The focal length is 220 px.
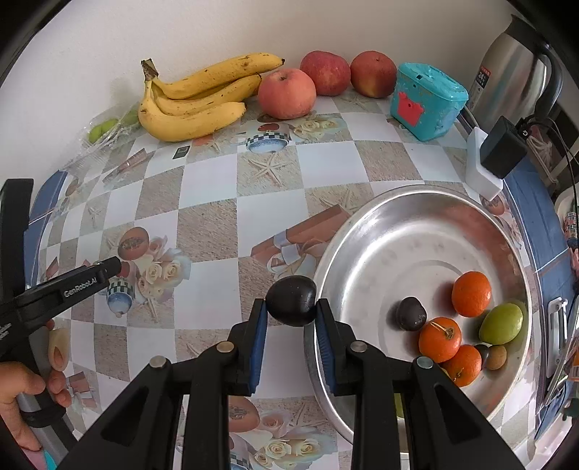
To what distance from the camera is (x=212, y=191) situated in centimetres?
21.9

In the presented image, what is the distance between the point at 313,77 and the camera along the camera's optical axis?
0.24 metres

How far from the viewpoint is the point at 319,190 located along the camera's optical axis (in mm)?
209

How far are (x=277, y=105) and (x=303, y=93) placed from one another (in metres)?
0.03

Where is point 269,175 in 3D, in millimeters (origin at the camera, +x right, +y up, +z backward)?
(-19, 75, -220)

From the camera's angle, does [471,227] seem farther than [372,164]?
No

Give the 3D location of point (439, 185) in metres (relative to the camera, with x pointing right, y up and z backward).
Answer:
(0.173, 0.072, -0.204)

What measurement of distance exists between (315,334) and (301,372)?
0.05 meters

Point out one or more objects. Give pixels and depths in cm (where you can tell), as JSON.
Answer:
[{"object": "large steel bowl", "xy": [394, 231], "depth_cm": 18.1}, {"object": "green fruit", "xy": [501, 324]}, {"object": "plugged charger", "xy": [501, 152]}, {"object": "steel kettle", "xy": [507, 76]}, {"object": "dark avocado-like fruit", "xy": [292, 306], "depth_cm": 11.0}, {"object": "teal box", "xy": [425, 101], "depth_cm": 17.6}]

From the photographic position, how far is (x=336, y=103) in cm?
26.3

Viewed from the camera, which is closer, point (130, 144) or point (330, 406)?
point (330, 406)

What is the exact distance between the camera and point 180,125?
0.23 meters

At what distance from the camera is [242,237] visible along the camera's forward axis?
0.654ft

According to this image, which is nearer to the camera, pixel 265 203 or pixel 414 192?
pixel 414 192

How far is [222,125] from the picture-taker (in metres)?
0.24

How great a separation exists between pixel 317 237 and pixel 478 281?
5.86 inches

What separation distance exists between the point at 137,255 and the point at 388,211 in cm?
25.5

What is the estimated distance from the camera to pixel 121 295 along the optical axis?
190 millimetres
